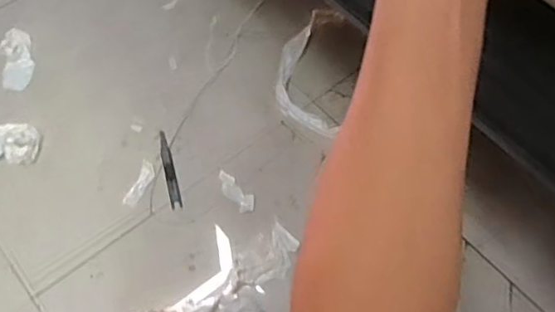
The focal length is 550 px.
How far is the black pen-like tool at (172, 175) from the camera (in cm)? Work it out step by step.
Edges: (161, 131), (177, 206)
True size across the view ≈ 13.6 cm
Size in pixels = √((177 − 161)² + (206 − 131)²) = 77 px
Distance from the camera = focal length × true size / size in pixels = 550 × 13.6 / 77 = 97.1 cm
